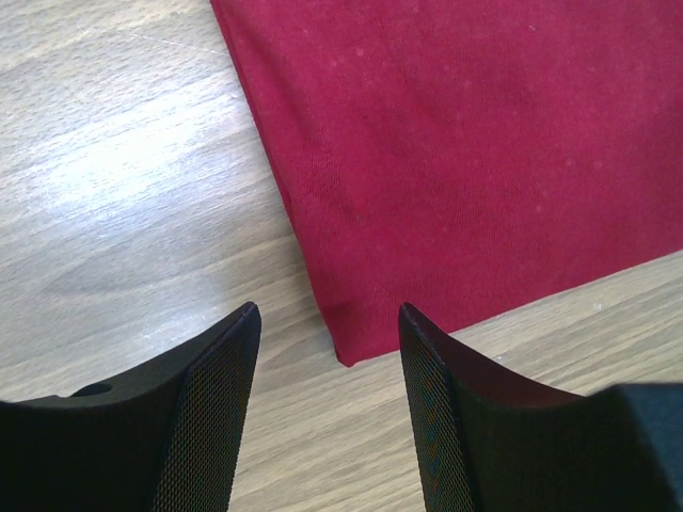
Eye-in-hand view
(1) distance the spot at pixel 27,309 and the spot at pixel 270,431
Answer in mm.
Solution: I'd say 119 millimetres.
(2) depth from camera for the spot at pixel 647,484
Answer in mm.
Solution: Around 33 millimetres.
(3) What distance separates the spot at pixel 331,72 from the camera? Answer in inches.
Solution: 6.2 inches.
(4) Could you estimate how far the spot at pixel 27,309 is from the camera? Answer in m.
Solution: It's 0.172 metres away.
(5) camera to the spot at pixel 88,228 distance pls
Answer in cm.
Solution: Roughly 16.8 centimetres from the viewpoint.
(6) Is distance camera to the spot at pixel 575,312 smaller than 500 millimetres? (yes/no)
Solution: Yes
